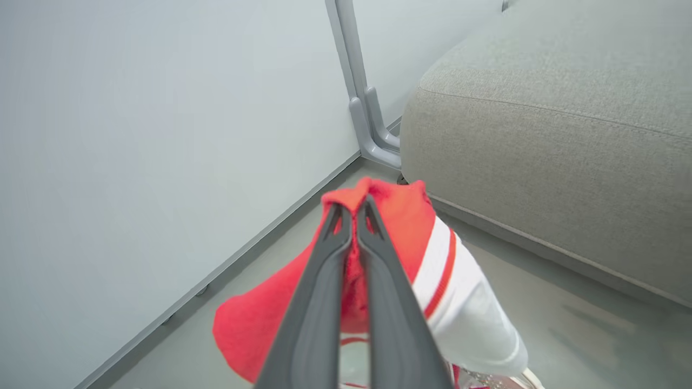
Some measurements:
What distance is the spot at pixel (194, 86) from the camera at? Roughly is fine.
Approx. 445 mm.
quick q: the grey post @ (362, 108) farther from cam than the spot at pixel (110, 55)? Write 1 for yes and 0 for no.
1
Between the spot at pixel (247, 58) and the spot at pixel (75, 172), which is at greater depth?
The spot at pixel (247, 58).
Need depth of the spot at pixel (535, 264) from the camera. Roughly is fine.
Approx. 517 mm.
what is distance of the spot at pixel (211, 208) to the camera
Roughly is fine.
Approx. 540 mm.
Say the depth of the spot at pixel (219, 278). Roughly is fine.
Approx. 664 mm.
